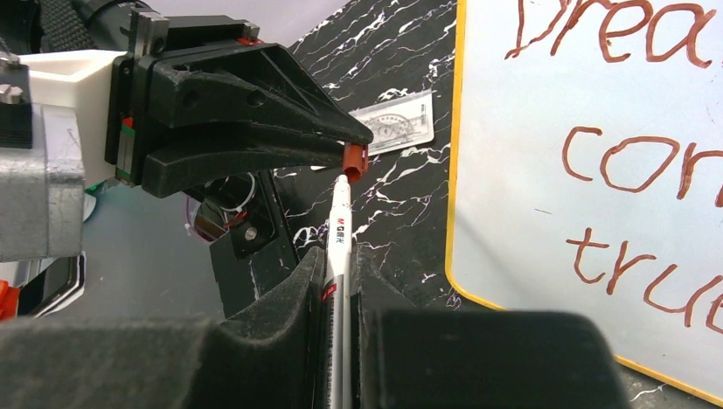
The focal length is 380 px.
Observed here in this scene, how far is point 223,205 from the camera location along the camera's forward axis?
52.4cm

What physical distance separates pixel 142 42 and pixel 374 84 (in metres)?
0.43

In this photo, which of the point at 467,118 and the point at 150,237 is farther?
the point at 150,237

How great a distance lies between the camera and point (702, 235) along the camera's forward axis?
20.6 centimetres

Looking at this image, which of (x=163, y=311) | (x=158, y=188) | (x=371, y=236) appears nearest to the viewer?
(x=158, y=188)

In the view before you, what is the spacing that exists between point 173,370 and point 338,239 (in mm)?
116

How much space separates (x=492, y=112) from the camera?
249 mm

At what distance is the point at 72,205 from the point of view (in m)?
0.12

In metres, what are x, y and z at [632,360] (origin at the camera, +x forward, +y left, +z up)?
(0.265, -0.192, -0.111)

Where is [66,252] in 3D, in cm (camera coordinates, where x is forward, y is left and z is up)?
(12.3, 9.7, -1.6)

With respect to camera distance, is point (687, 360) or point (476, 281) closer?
point (687, 360)

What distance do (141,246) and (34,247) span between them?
1.909ft

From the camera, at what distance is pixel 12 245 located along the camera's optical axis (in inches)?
4.43

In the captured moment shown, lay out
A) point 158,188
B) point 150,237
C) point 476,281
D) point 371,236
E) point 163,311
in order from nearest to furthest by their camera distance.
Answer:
point 158,188 → point 476,281 → point 371,236 → point 163,311 → point 150,237

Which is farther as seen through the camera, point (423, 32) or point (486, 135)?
point (423, 32)

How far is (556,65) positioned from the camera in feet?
0.70

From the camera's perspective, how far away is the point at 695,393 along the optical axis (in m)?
0.25

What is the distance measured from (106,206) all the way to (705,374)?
0.88 m

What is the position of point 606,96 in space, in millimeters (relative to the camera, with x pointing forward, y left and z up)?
(206, -133, 59)

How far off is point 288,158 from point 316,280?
0.11m

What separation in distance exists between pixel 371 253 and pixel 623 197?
0.26m

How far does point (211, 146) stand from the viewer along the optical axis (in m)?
0.18

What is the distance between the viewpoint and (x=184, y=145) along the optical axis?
0.17 metres
